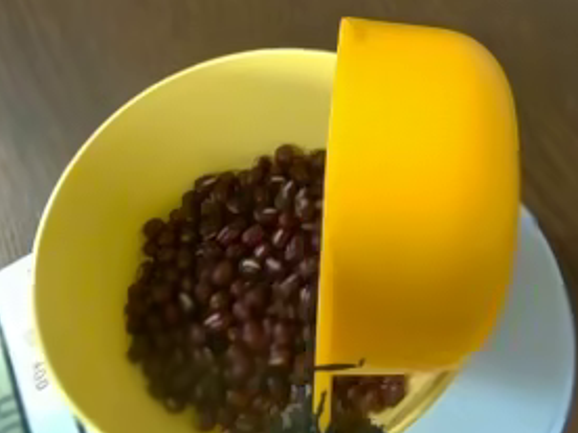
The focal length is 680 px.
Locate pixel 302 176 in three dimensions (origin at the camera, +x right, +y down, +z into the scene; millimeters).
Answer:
(5, -13, 220)

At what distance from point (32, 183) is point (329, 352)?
0.217 metres

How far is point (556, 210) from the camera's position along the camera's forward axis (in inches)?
10.15

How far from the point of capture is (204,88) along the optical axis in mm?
205

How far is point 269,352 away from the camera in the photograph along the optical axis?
7.73 inches

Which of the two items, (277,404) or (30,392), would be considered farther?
(30,392)

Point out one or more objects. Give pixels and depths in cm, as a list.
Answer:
- yellow scoop (424, 203): 11.1 cm
- scale (537, 337): 19.8 cm

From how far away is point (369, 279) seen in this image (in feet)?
0.367

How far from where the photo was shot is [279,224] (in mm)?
213

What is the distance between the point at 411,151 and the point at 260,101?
106 millimetres

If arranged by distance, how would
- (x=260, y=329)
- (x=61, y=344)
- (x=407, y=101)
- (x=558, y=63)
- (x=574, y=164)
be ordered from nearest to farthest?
(x=407, y=101)
(x=61, y=344)
(x=260, y=329)
(x=574, y=164)
(x=558, y=63)

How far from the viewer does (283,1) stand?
0.324 metres

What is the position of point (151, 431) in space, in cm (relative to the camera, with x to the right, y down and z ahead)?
(-3.4, 5.4, 17.4)

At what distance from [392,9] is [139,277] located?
0.179 m

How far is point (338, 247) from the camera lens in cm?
11.2

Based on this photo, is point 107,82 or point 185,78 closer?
point 185,78

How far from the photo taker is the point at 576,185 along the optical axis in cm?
26.1

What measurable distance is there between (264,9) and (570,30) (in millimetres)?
141
